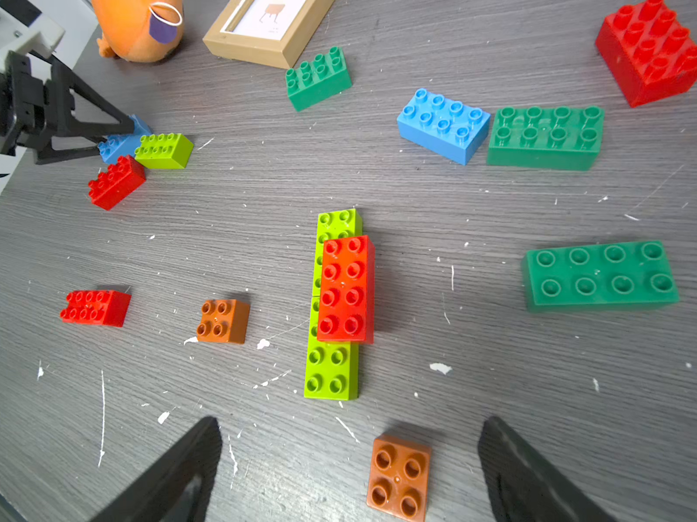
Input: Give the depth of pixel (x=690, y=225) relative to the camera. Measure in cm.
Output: 16.1 cm
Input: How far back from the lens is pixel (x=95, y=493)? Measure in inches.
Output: 9.9 in
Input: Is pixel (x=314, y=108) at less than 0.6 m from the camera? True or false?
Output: true
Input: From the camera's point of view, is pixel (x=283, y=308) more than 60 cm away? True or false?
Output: false
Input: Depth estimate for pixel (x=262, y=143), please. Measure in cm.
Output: 32.0 cm
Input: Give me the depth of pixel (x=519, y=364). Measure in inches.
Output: 6.7 in
